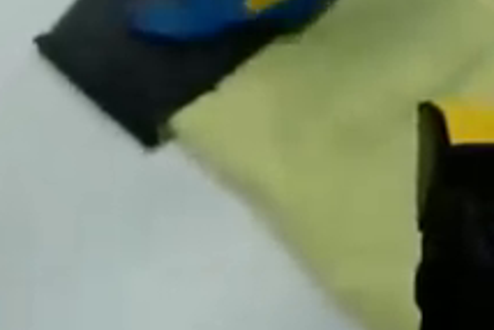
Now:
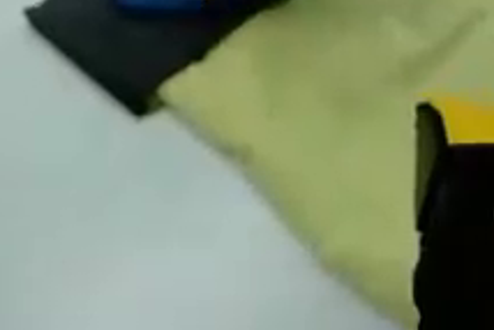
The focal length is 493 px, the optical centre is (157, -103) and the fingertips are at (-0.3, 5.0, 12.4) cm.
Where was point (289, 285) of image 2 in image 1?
[294, 315]
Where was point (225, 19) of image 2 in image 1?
[237, 49]
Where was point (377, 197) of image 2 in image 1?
[383, 229]
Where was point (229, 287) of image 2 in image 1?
[235, 318]
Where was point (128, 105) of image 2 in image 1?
[138, 136]
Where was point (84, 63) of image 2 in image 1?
[94, 93]
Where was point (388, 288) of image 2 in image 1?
[391, 318]
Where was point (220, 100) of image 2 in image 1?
[230, 132]
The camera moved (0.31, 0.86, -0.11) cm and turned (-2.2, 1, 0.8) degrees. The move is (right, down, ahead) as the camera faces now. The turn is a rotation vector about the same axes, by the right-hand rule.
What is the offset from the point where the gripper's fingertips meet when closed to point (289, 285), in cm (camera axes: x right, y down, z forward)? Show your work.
In image 1: (294, 315)
Lens distortion: too large to triangulate
Depth by eye: about 19.5 cm
Right of the camera: about 7.0 cm
Down from the camera: about 20.6 cm
From the fingertips = (right, down, depth) - fingertips = (7.0, 20.6, 19.5) - (-0.3, 5.0, 12.4) = (7.3, 15.6, 7.1) cm
Between the fingers? no
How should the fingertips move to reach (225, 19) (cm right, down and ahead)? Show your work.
In image 1: (237, 49)
Lens distortion: small
With the camera's turn undone = (237, 49) rotated by (2.2, -1, -0.8) degrees = (229, 27)
Shift in y = 27 - 19 = 8 px, too small to triangulate
Depth by eye: about 35.9 cm
Right of the camera: about 5.1 cm
Down from the camera: about 9.1 cm
From the fingertips = (right, down, depth) - fingertips = (5.1, 9.1, 35.9) - (-0.3, 5.0, 12.4) = (5.4, 4.1, 23.5) cm
Between the fingers? no
